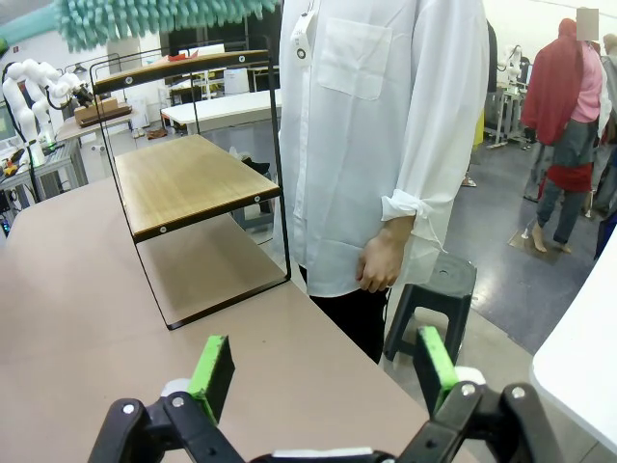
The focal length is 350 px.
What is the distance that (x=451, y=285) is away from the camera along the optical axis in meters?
1.191

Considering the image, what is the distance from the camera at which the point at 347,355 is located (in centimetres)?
42.9

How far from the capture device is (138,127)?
5427 millimetres

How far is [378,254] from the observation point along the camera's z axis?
570 millimetres

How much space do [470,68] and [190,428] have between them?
525 mm

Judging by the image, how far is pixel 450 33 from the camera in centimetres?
41.0

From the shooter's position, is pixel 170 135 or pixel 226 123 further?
pixel 170 135

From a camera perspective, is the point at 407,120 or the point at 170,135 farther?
the point at 170,135

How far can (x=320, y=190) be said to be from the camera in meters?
0.630

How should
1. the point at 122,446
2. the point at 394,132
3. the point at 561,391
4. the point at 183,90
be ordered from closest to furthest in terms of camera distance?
1. the point at 122,446
2. the point at 561,391
3. the point at 394,132
4. the point at 183,90

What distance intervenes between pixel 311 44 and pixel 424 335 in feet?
1.840

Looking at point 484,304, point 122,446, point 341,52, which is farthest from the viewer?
point 484,304

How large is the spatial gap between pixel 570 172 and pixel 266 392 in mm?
2132

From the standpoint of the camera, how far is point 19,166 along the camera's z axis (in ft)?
5.588

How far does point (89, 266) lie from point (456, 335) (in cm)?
121.7

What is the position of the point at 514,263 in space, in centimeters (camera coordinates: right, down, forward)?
(126.5, 14.3, 188.3)

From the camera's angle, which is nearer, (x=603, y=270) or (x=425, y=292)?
(x=603, y=270)

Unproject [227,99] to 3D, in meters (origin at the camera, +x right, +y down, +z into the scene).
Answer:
(-0.553, -0.949, 2.171)

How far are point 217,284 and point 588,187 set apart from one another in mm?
2200

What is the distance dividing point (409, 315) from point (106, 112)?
2.359 m

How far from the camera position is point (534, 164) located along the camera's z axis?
8.277ft

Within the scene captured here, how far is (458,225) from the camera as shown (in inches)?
90.69

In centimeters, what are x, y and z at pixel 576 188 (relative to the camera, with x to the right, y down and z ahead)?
(164.3, -31.9, 166.4)
